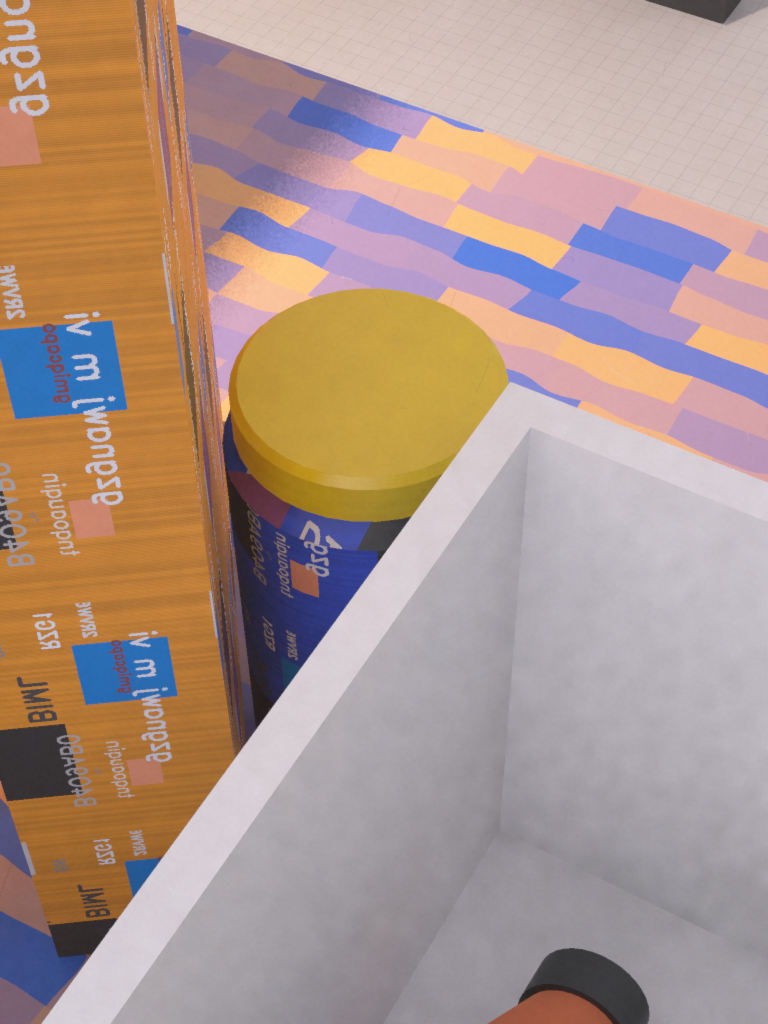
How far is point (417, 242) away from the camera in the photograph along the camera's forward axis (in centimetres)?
66.9

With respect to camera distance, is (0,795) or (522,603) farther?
(0,795)

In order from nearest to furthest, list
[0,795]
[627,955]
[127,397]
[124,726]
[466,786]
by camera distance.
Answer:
[127,397] → [124,726] → [466,786] → [627,955] → [0,795]

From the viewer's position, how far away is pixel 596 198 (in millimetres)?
684

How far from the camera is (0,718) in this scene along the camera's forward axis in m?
0.394

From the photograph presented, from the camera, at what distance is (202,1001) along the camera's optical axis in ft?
1.076

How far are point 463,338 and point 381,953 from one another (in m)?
0.151

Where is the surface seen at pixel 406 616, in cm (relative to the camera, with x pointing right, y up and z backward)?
(0.4, -2.1, -34.9)

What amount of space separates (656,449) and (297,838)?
110mm

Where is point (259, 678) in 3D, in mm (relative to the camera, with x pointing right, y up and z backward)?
(-33, -45, -478)

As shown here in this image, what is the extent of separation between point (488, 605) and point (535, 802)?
102 mm

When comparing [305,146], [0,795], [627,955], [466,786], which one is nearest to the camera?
[466,786]

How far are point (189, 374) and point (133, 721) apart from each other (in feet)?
0.290

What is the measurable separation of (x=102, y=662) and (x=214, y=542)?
0.045 meters

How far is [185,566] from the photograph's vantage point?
36.0cm

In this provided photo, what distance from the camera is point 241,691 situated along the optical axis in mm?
532

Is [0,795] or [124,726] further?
[0,795]

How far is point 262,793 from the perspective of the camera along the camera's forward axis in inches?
12.54

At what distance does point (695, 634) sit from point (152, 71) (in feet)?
0.566

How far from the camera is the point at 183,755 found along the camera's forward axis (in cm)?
41.3

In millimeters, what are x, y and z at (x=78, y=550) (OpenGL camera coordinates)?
(-61, -8, -353)

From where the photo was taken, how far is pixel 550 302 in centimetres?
64.7
